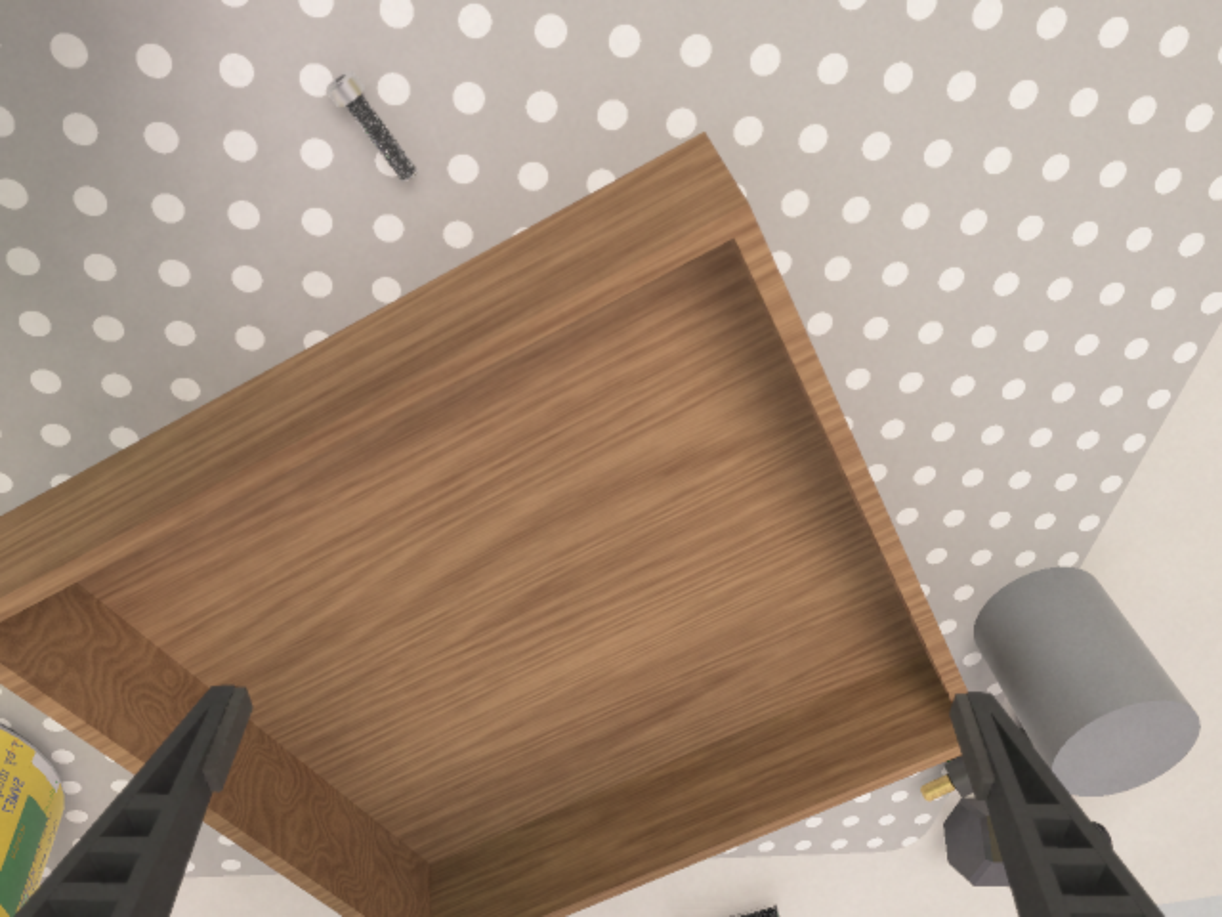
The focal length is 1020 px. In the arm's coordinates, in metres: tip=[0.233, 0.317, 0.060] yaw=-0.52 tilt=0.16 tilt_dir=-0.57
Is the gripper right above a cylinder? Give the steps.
Cylinder: pixel (1083, 682)
Spot straight below the gripper: (547, 390)
Gap right in the picture ≈ 0.130 m
Gap up in the picture ≈ -0.079 m
Picture right, in the arm's axes = (cos(yaw), sin(yaw)) = (cos(-0.52), sin(-0.52)) = (0.868, -0.497)
Picture up, in the arm's axes = (-sin(yaw), cos(yaw)) = (0.497, 0.868)
Move = gap right × picture right + gap up × picture up = 0.130 × (0.868, -0.497) + (-0.079) × (0.497, 0.868) = (0.074, -0.133) m
Target = tip + move = (0.233, 0.317) + (0.074, -0.133) = (0.307, 0.184) m
Distance to move = √(0.074² + (-0.133)²) = 0.152 m
Lined up (within 0.02 m)? 0.152 ≥ 0.02, so no
